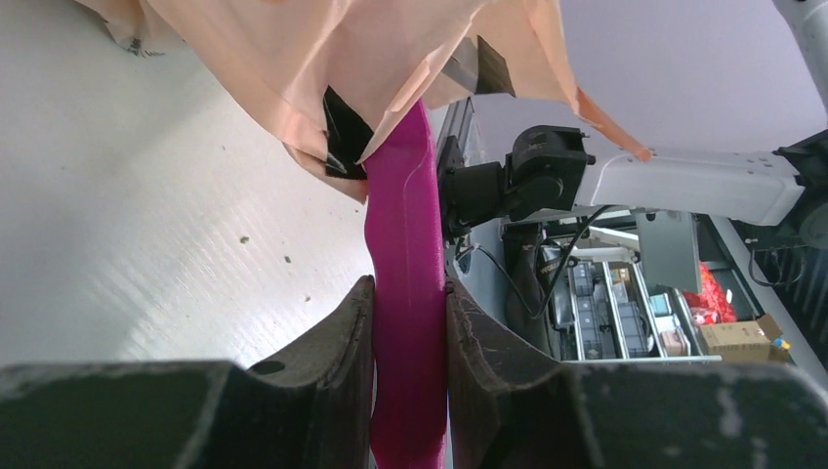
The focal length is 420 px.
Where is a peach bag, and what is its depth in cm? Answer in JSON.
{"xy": [343, 59], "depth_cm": 11.8}
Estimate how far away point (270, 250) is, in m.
0.199
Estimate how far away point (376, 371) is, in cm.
11.9
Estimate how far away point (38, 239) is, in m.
0.112
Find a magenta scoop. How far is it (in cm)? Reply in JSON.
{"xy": [405, 293], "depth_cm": 12.2}
